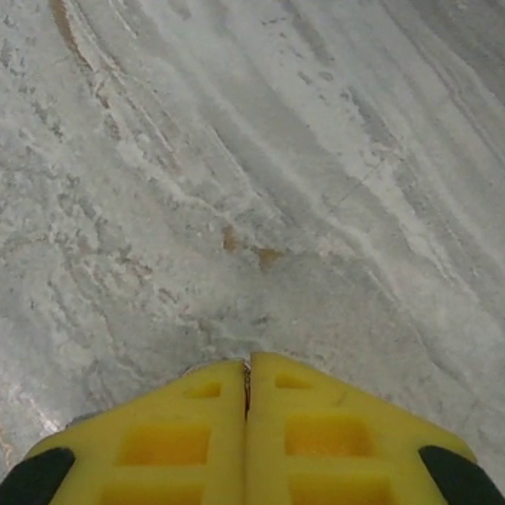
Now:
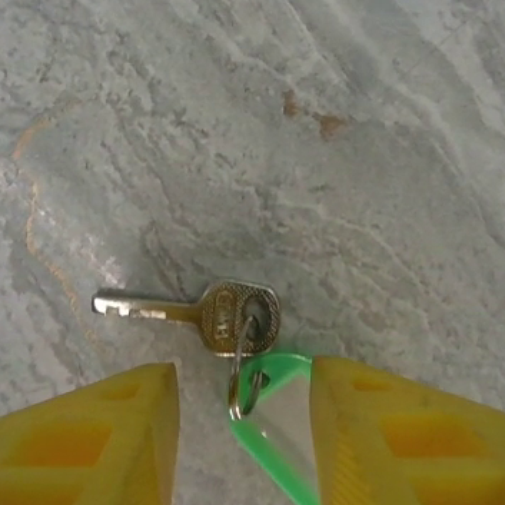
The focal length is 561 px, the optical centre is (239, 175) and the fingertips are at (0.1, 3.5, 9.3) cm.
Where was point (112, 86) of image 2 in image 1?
[60, 226]
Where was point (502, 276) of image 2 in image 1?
[451, 405]
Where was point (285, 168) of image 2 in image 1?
[227, 301]
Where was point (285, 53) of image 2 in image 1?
[223, 192]
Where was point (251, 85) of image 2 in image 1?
[192, 222]
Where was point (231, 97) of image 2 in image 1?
[173, 234]
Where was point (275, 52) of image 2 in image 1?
[214, 191]
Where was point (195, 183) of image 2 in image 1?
[139, 320]
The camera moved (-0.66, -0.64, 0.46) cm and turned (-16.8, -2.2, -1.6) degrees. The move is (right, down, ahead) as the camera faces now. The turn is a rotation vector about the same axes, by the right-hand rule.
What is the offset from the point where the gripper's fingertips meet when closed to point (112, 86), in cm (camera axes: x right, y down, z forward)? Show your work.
Match in image 1: (60, 226)
Lens distortion: small
With the camera's turn undone = (60, 226) rotated by (16.8, 2.2, 1.6) degrees = (82, 55)
Parallax in y = 55 - 86 = -31 px
Pixels from centre = 55 - 175 = -120 px
Depth = (focal length * move down - pixels from centre * move ahead) / parallax = (561 * (-0.64) - (-120) * 0.46) / (-31) = (-359.04 - (-55.2)) / (-31) = -303.84 / (-31) = 9.8 cm
Right of the camera = (x - centre x) * depth / focal length = (112 - 239) * 9.8 / 561 = -2.2 cm
Down from the camera = (y - centre y) * depth / focal length = (86 - 175) * 9.8 / 561 = -1.6 cm
Offset = (right, down, depth) - fingertips = (-2.2, -1.6, 9.8) - (0.1, 3.5, 9.3) = (-2.3, -5.1, 0.5) cm
Is that point where the fingertips would close? no
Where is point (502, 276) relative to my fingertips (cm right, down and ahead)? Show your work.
Match in image 1: (451, 405)
Lens distortion: small
With the camera's turn undone = (451, 405) rotated by (16.8, 2.2, 1.6) degrees = (456, 236)
Parallax in x = 456 - 502 = -46 px
Pixels from centre = 456 - 239 = 217 px
Depth = (focal length * move right - pixels from centre * move ahead) / parallax = (561 * (-0.66) - 217 * 0.46) / (-46) = (-370.26 - 99.82) / (-46) = -470.08 / (-46) = 10.2 cm
Right of the camera = (x - centre x) * depth / focal length = (502 - 239) * 10.2 / 561 = 4.8 cm
Down from the camera = (y - centre y) * depth / focal length = (276 - 175) * 10.2 / 561 = 1.8 cm
Offset = (right, down, depth) - fingertips = (4.8, 1.8, 10.2) - (0.1, 3.5, 9.3) = (4.7, -1.7, 0.9) cm
Is that point where the fingertips would close? maybe
